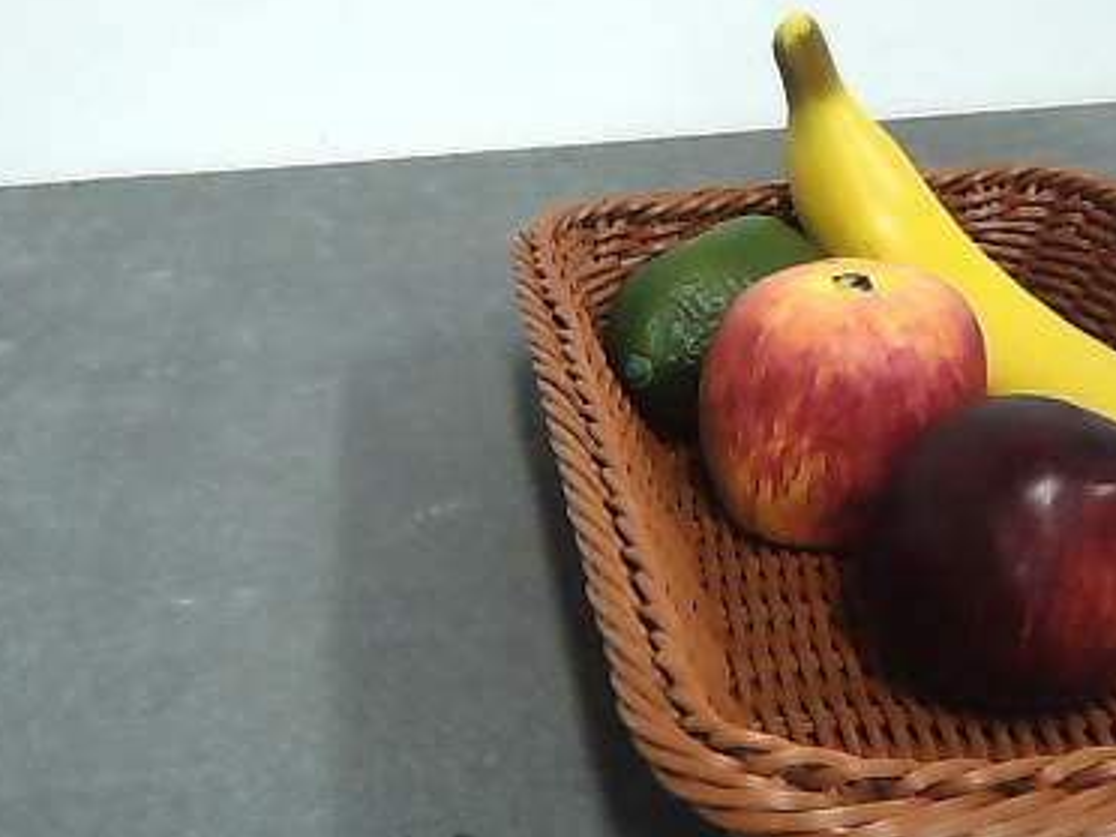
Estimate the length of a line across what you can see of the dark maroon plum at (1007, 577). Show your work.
Actual span ≈ 6.6 cm
Edges: (965, 705), (1066, 404)
Span in pixels = √((1066 − 965)² + (705 − 404)²) = 317 px
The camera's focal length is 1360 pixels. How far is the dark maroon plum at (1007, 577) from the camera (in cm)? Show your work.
Depth = focal length × actual span ÷ span in pixels = 1360 × 6.6 ÷ 317 = 28.3 cm
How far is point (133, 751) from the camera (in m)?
0.32
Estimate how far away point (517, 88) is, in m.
0.69
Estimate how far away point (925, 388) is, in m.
0.32
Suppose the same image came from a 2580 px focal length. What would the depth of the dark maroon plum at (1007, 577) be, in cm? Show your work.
Depth = focal length × actual span ÷ span in pixels = 2580 × 6.6 ÷ 317 = 53.7 cm
